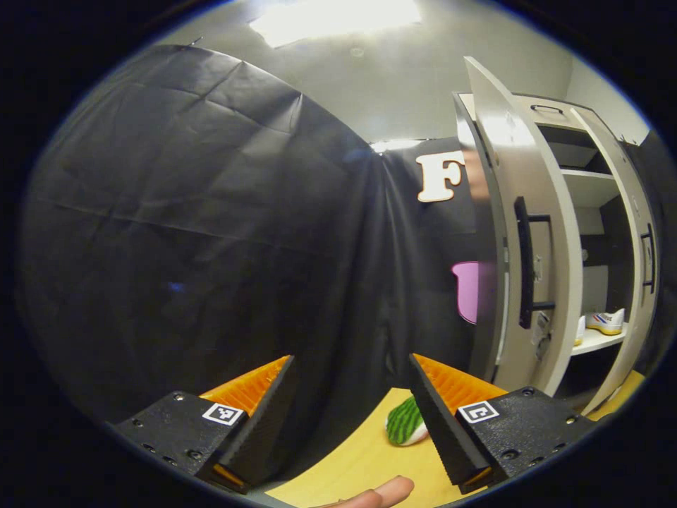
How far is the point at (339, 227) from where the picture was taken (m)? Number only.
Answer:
0.819
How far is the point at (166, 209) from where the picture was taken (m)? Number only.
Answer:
0.329
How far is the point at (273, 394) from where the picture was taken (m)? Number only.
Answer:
0.090
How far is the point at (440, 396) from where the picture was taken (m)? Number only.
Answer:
0.079
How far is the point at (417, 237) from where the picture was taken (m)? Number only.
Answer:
1.040
